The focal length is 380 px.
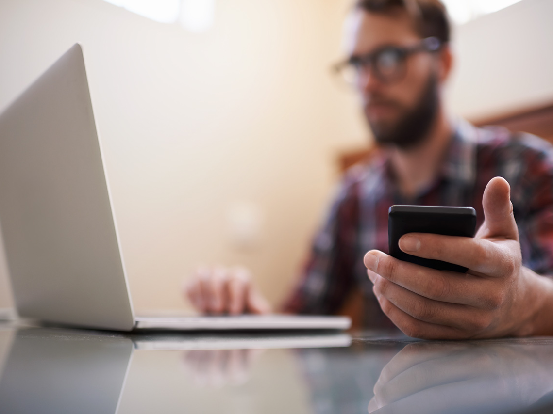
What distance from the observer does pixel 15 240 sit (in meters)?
0.50

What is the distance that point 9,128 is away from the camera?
0.44 m

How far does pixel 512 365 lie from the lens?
212 mm

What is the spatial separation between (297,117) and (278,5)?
46 centimetres

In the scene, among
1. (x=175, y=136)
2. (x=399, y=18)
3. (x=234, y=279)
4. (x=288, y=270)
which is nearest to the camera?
(x=234, y=279)

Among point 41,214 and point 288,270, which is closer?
point 41,214

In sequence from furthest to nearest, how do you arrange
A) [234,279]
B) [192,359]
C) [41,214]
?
[234,279] > [41,214] > [192,359]

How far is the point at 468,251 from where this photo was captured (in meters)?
0.26

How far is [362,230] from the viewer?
1.15 metres

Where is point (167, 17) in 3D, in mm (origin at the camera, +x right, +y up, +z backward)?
(-335, 586, -1201)

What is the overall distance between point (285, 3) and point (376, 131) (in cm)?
86

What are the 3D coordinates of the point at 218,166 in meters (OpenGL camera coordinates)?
(-0.20, 0.14, -1.37)

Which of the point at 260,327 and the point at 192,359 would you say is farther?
the point at 260,327

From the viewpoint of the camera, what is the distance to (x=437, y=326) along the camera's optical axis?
320 mm

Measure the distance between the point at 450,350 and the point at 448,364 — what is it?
2.1 inches

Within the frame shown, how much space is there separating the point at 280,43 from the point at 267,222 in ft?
2.46

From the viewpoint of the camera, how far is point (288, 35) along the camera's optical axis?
163 centimetres

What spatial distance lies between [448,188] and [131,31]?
0.95 m

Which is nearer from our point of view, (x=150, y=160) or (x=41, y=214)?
(x=41, y=214)

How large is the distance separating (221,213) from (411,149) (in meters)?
0.66

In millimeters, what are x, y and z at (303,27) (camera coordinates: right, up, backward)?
(118, 790, -1690)

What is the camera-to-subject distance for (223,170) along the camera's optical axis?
1.38 metres

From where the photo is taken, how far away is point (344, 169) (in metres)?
1.55
